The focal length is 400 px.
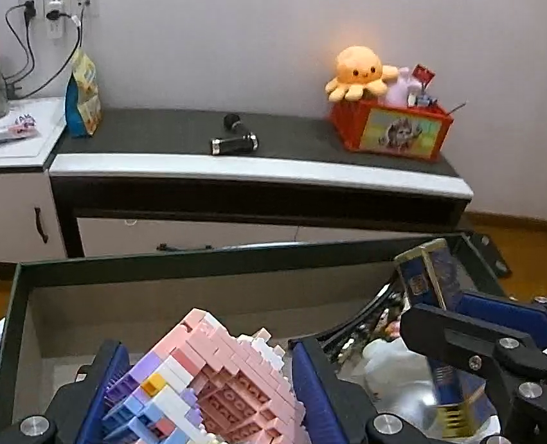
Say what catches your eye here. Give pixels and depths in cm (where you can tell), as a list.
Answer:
- open box (151, 266): 19.3 cm
- pastel brick model (209, 417)

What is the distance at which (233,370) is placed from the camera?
94 millimetres

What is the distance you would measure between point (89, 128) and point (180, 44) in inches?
14.19

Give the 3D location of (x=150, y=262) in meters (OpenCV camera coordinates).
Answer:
(-0.062, 0.020, 0.192)

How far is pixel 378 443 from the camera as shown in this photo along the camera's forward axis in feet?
0.24

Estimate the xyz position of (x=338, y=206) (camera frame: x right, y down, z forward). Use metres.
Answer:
(0.173, -0.042, 1.046)

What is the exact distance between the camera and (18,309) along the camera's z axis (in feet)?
0.52

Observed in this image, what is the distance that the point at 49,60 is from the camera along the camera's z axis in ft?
3.18

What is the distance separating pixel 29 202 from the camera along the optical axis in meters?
0.86

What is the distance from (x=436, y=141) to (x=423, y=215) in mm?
234

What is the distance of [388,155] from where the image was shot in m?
1.14

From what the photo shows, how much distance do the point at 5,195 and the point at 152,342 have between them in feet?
2.85

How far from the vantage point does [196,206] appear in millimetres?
973

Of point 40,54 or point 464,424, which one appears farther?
point 40,54

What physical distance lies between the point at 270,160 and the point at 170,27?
0.49 meters

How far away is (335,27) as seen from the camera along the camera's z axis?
1.09 metres

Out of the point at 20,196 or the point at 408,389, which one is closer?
the point at 408,389

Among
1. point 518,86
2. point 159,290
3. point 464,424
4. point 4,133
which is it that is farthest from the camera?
point 518,86
